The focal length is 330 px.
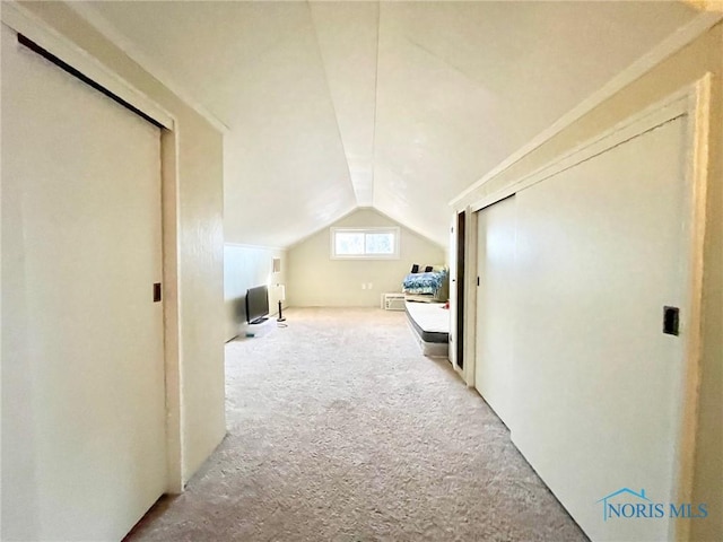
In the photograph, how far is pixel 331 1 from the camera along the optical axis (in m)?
1.33

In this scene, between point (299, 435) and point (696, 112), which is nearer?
point (696, 112)

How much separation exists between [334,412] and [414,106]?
213cm

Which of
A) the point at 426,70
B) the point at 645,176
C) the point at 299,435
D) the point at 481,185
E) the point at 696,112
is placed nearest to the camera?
the point at 696,112

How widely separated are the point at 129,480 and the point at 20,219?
107cm

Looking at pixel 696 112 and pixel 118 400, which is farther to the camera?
pixel 118 400

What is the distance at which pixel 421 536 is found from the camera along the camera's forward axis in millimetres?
1340

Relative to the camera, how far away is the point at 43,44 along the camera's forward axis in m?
0.92

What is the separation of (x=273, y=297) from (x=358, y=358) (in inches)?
127

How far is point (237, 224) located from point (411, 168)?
2.16 meters

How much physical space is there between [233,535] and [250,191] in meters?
2.70

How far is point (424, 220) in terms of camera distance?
5551mm

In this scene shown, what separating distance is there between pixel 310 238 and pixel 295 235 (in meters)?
1.19

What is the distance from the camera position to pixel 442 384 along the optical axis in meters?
3.00

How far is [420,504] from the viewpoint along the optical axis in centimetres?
152

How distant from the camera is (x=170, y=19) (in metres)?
1.18

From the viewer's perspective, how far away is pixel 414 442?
204cm

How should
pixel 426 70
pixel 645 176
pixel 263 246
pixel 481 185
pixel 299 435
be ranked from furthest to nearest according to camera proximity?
pixel 263 246
pixel 481 185
pixel 299 435
pixel 426 70
pixel 645 176

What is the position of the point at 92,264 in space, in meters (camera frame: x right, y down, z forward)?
(-0.93, -0.02, 1.15)

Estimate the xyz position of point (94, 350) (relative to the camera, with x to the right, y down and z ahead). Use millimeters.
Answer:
(-934, 278, 1160)

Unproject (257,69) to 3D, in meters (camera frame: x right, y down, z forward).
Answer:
(-0.52, -1.00, 1.65)

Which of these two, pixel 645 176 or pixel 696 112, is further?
pixel 645 176

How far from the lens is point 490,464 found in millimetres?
1819
